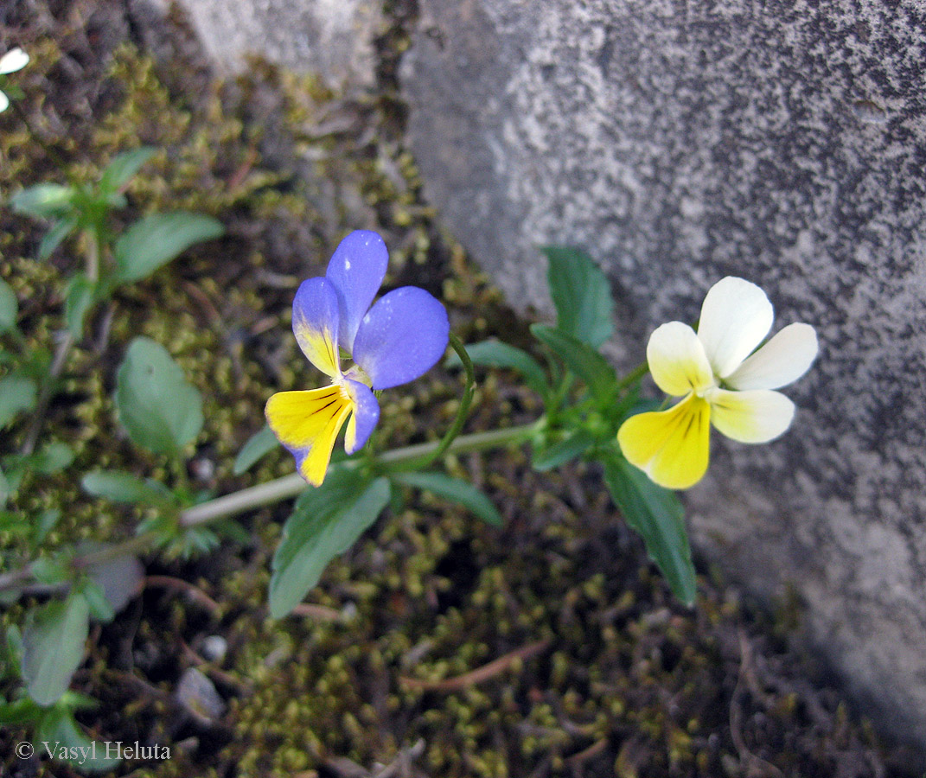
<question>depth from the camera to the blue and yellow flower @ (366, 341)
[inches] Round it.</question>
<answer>around 3 inches</answer>
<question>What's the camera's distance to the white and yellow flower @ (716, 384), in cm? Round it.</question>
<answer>around 9 centimeters</answer>
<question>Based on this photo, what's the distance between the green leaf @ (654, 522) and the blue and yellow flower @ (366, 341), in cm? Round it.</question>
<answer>around 4 centimeters</answer>
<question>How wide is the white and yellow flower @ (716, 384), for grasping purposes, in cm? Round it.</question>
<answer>around 2 centimeters</answer>
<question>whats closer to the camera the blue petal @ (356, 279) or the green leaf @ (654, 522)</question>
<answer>the blue petal</answer>
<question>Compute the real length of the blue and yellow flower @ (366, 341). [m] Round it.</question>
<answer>around 0.02 meters</answer>
